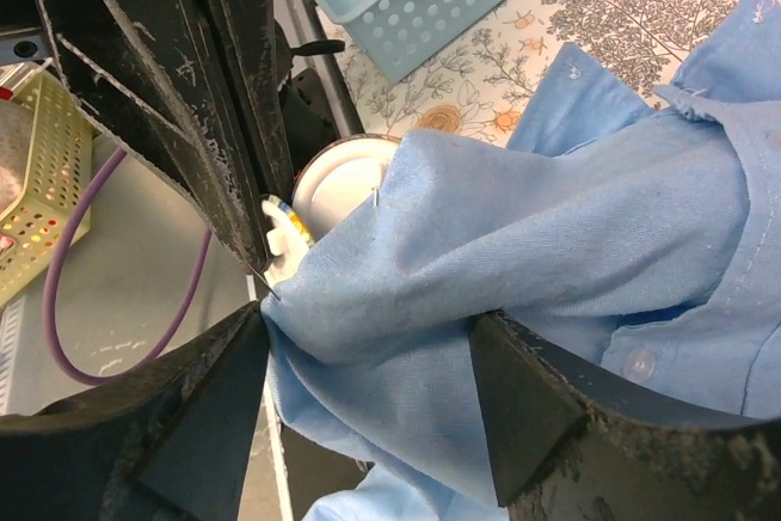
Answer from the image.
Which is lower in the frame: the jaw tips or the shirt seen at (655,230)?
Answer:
The jaw tips are lower in the frame.
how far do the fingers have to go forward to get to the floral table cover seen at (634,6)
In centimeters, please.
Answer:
Roughly 27.2 centimeters ahead of the tips.
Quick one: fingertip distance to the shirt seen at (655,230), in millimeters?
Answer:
Approximately 77 millimeters.
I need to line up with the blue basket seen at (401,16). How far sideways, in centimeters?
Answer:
That's 2.4 centimeters to the right.
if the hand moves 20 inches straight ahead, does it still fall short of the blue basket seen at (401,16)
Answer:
no
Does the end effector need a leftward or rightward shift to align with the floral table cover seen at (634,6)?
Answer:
For the floral table cover seen at (634,6), it's right.
